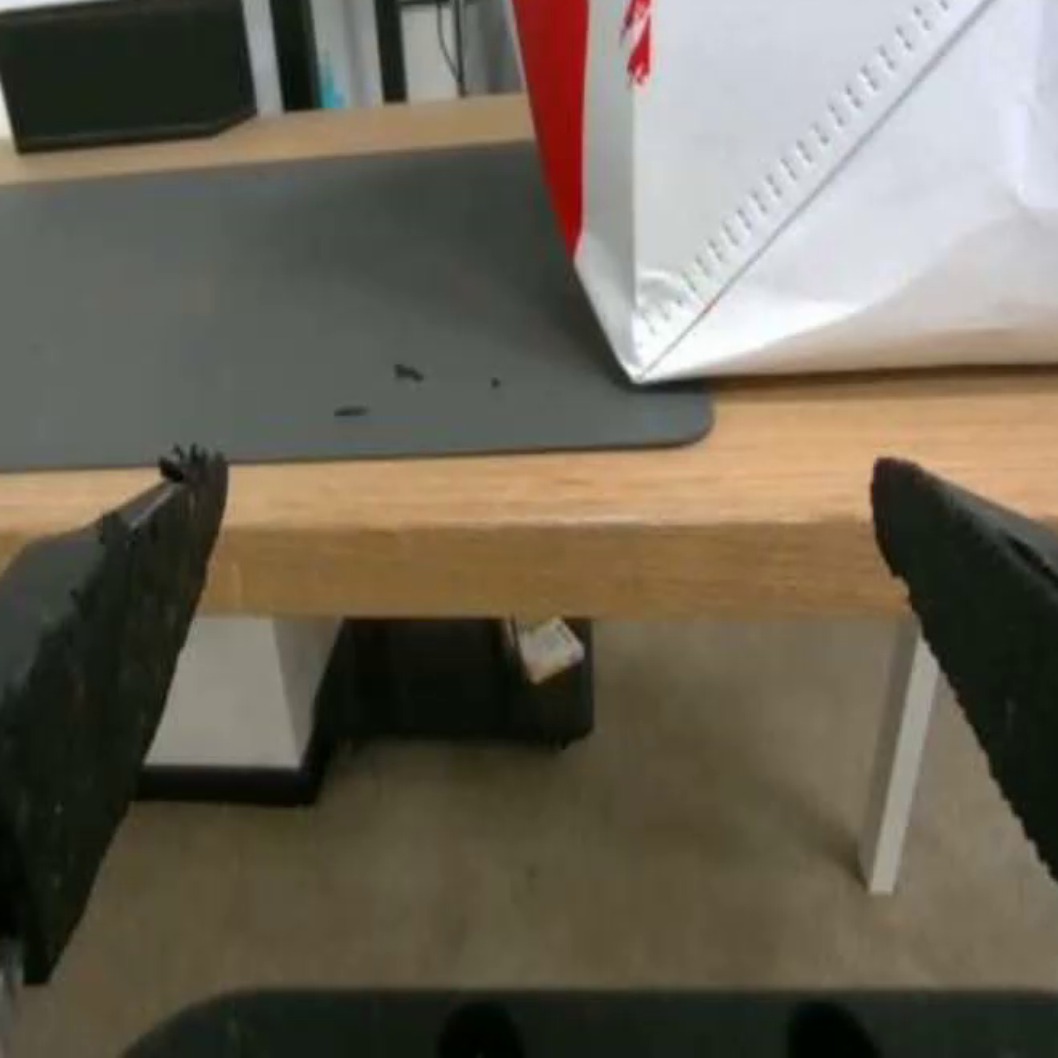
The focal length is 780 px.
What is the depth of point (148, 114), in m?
0.735
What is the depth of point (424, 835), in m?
1.167
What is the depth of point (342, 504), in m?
0.222
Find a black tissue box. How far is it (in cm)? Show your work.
Position in the image: (137, 68)
Endpoints: (2, 84), (250, 56)
Size in pixels = sqrt((250 - 2)^2 + (84 - 56)^2) = 250 px
True size ≈ 23.2 cm
Distance = focal length * true size / size in pixels = 780 * 23.2 / 250 = 72.4 cm
